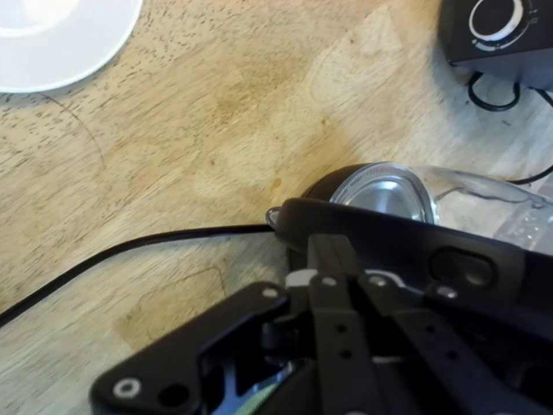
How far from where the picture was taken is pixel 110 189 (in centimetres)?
29.6

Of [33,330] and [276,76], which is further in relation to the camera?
[276,76]

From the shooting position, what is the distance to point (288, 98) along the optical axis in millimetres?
370

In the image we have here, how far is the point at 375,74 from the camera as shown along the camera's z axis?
42.2 cm

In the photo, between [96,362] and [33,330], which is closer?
[33,330]

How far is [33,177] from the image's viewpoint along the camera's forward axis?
268mm

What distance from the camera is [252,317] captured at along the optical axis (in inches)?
4.24

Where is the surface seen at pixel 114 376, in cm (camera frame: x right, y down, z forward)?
(-3.4, 3.5, 8.6)

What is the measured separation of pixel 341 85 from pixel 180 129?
0.17 metres

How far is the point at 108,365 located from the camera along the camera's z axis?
31.4 centimetres

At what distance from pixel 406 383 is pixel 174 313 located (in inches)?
10.86

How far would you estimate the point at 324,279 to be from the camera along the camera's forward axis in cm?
12.8

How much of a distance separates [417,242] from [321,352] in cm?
13.8

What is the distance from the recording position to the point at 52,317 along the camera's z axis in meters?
0.29

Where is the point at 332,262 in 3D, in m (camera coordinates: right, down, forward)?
(0.019, 0.018, 0.143)

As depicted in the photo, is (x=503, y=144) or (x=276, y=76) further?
(x=503, y=144)

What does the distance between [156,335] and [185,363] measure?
0.26 m

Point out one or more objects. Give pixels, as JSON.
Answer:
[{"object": "black cord", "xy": [111, 252]}, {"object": "oval button", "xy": [464, 267]}]
